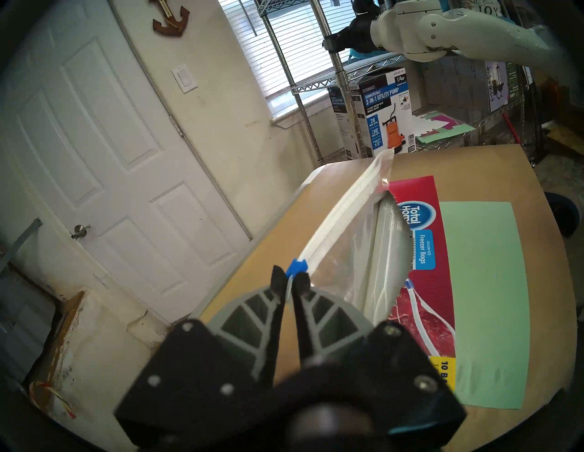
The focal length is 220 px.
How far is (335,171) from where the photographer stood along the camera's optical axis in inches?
22.62

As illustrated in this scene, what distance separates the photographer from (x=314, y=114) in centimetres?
111.9

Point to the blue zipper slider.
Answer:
(296, 266)

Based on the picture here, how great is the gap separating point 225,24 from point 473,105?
1249mm

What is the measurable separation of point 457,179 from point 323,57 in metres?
1.080

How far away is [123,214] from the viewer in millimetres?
1055

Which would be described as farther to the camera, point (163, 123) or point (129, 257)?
point (129, 257)

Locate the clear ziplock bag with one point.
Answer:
(345, 252)

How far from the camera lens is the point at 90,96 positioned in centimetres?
77.8

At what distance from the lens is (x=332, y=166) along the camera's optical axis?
1.980 feet

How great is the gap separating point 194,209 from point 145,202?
0.245 metres

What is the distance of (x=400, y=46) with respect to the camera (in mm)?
329

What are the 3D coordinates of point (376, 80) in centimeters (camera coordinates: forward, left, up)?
(67.5, -27.8, 47.3)

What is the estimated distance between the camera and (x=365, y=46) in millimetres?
390

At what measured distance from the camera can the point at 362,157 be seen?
2.541 ft

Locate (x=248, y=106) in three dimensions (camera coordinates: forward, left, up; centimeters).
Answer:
(100.4, 19.9, 55.5)

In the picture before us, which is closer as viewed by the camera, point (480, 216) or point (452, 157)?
point (480, 216)

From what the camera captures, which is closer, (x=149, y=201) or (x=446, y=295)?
(x=446, y=295)

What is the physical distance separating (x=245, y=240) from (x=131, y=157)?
2.425ft
